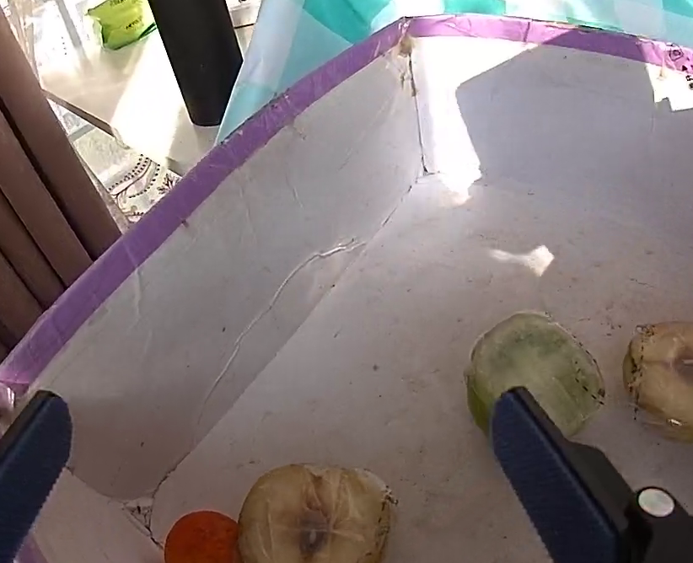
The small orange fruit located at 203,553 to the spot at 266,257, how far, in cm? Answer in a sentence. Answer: Measured in 3D, the distance from the small orange fruit located at 203,553 to the spot at 266,257 is 14.3 centimetres.
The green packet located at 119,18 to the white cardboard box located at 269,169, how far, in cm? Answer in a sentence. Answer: Measured in 3D, the distance from the green packet located at 119,18 to the white cardboard box located at 269,169 is 69.7 centimetres.
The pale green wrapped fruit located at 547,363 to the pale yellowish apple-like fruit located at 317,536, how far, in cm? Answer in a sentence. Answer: Measured in 3D, the distance from the pale green wrapped fruit located at 547,363 to the pale yellowish apple-like fruit located at 317,536 is 11.7 centimetres.
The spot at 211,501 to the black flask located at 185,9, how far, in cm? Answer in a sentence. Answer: Measured in 3D, the distance from the spot at 211,501 to the black flask located at 185,9 is 36.5 centimetres.
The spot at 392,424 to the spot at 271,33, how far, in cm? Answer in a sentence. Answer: Measured in 3D, the distance from the spot at 392,424 to the spot at 271,33 is 21.0 centimetres.
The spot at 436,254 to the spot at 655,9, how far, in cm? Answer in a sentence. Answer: Measured in 3D, the distance from the spot at 436,254 to the spot at 655,9 is 36.3 centimetres.
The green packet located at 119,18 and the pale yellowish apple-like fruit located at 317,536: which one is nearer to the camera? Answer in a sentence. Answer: Comparing how far the green packet located at 119,18 and the pale yellowish apple-like fruit located at 317,536 are from the camera, the nearer is the pale yellowish apple-like fruit.
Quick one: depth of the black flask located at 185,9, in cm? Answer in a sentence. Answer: The estimated depth of the black flask located at 185,9 from the camera is 37.0 centimetres.
